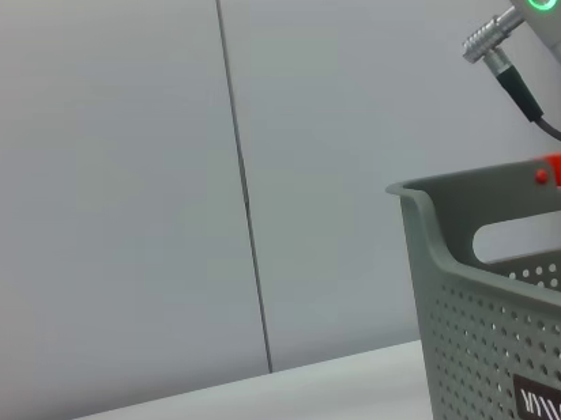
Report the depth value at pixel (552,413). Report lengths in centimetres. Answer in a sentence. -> I'd say 37.4 cm.
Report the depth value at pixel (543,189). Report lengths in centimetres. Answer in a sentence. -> I'd say 56.4 cm.
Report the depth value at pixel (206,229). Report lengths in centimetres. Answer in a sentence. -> I'd say 81.4 cm.
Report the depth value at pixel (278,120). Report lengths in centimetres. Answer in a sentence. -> I'd say 82.1 cm.
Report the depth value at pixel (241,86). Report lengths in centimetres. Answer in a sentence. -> I'd say 80.7 cm.
